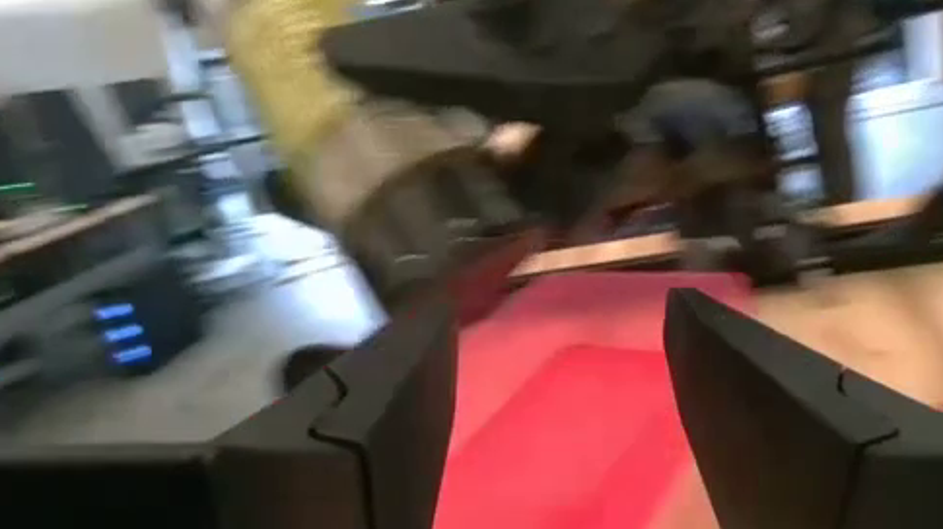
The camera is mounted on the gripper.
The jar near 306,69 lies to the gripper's left.
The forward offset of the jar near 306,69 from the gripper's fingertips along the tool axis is 44 mm.
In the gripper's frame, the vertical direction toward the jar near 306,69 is up.
